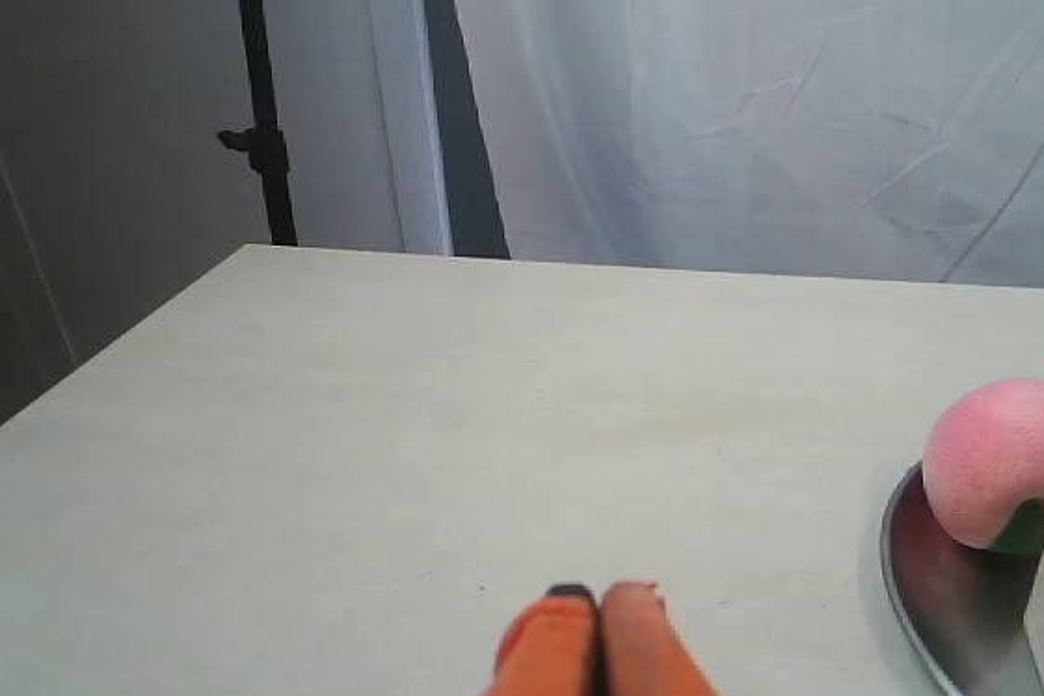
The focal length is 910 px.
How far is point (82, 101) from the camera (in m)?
1.01
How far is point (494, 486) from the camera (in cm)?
46.3
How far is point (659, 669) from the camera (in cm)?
9.2
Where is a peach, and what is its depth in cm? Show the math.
Position in the image: (1024, 456)
Endpoints: (1021, 380), (1021, 551)
Span in pixels = 551 - 380 = 171 px
Real span: about 7.1 cm
Distance = focal length * real span / span in pixels = 910 * 7.1 / 171 = 37.8 cm
